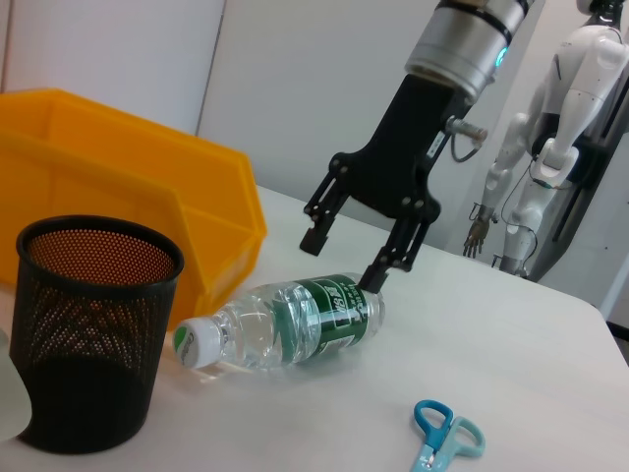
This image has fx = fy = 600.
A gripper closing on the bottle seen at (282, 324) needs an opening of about 5.8 centimetres.
